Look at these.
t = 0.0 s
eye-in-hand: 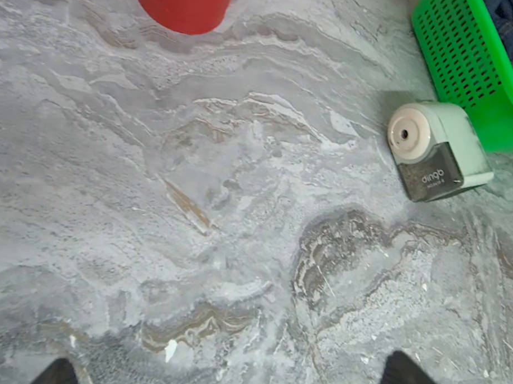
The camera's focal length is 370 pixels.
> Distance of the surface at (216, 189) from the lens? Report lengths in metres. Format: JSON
{"answer_m": 0.301}
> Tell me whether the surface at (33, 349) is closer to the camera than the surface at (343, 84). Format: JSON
{"answer": true}
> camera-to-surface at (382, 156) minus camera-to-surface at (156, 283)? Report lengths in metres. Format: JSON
{"answer_m": 0.126}
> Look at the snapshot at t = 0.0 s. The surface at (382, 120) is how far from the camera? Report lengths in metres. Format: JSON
{"answer_m": 0.403}
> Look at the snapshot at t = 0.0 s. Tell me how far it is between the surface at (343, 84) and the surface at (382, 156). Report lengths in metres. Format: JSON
{"answer_m": 0.081}
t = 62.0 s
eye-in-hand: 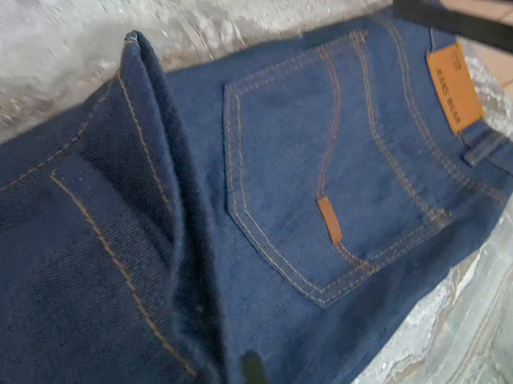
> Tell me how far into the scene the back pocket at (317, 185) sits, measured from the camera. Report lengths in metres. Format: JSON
{"answer_m": 0.267}
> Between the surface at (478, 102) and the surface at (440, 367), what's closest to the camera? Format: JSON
{"answer": "surface at (440, 367)"}
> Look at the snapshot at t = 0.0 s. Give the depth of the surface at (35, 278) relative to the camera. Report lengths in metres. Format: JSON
{"answer_m": 0.232}
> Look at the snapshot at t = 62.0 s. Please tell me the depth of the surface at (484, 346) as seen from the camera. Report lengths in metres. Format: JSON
{"answer_m": 0.327}
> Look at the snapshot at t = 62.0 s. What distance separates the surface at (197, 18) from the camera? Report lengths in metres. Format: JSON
{"answer_m": 0.275}
